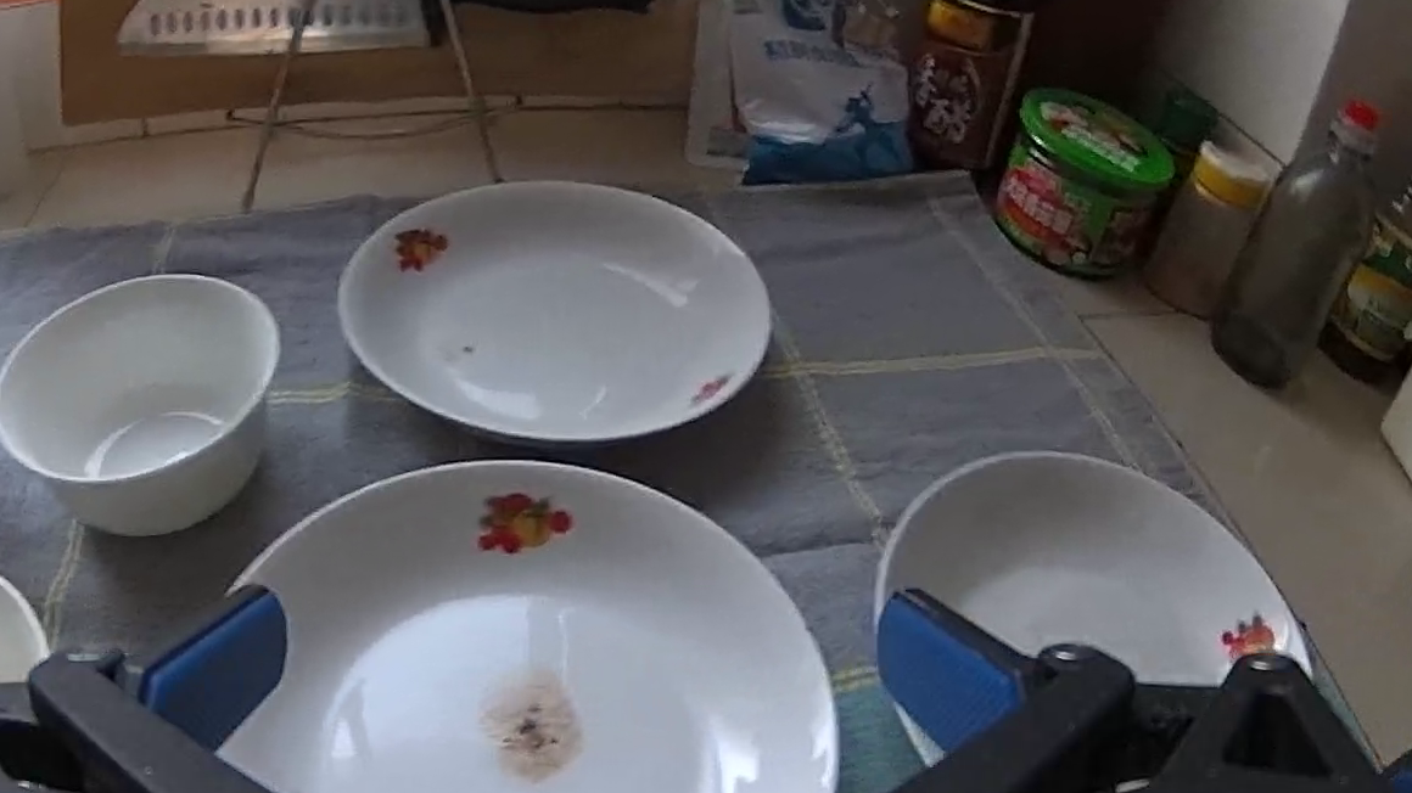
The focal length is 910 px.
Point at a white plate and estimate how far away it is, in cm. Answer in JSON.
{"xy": [530, 313], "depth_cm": 41.5}
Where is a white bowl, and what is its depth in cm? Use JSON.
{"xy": [130, 400], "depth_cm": 33.8}
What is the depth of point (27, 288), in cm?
41.2
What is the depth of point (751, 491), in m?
0.35
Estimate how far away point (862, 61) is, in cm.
52.9
